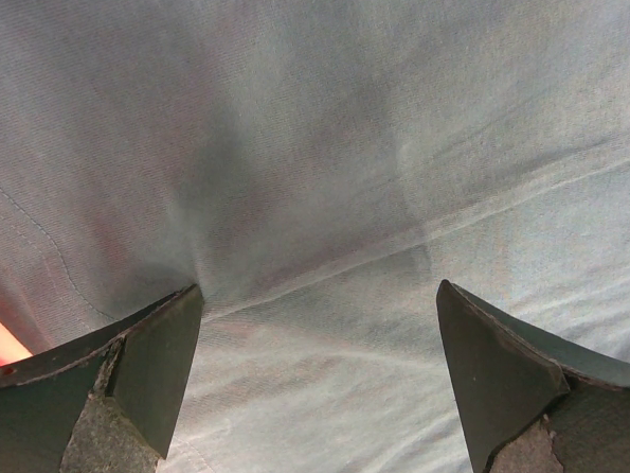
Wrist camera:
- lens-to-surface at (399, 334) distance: 181 mm
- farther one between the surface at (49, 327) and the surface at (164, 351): the surface at (49, 327)
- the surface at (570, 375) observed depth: 69 mm
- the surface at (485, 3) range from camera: 118 mm
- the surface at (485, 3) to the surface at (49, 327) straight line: 190 mm
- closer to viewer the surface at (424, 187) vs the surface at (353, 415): the surface at (424, 187)
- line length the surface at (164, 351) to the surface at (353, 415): 124 mm
